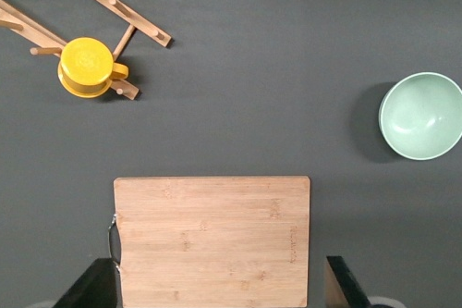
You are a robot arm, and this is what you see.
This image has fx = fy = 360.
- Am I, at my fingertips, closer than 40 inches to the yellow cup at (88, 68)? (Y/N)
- Y
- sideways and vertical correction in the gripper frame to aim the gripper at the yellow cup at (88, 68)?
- left: 7.9 inches, up: 5.4 inches
